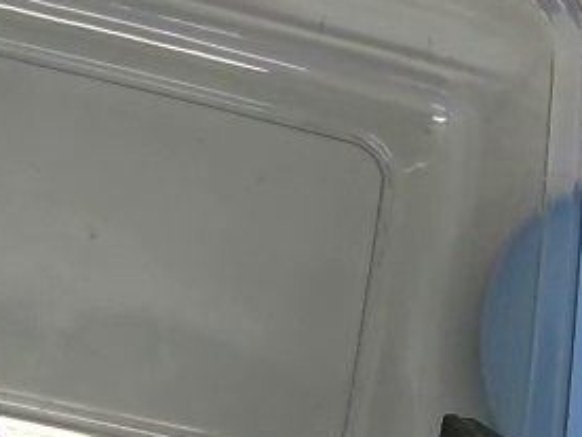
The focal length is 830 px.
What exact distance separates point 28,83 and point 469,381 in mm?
275

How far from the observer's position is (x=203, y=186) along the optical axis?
435 mm

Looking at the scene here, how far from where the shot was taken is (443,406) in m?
0.413

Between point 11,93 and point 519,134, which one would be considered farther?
point 519,134

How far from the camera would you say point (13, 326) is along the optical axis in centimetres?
38.7

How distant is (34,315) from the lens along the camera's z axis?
0.391 metres

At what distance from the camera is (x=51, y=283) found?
15.71 inches

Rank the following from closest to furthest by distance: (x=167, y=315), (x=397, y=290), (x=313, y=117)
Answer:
1. (x=167, y=315)
2. (x=397, y=290)
3. (x=313, y=117)

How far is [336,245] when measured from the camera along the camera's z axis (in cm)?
43.7

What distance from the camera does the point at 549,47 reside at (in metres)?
0.408

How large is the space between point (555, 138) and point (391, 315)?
0.115 m

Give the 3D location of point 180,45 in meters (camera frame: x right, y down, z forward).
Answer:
(-0.061, -0.093, 0.466)

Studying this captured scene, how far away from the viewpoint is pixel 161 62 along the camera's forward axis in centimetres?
46.0

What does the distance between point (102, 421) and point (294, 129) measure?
0.186 meters

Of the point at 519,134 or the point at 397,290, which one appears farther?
the point at 519,134

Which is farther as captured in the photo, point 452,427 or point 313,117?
point 313,117

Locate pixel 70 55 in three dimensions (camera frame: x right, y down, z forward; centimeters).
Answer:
(-11.8, -8.5, 45.0)

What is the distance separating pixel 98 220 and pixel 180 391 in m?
0.096

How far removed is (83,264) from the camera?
40.6 cm

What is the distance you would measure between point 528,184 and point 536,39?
0.229 feet

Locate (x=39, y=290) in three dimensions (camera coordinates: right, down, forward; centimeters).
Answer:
(-12.3, 3.5, 39.7)

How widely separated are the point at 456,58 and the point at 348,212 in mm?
120

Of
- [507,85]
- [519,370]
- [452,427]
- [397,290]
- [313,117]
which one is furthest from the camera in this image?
[507,85]
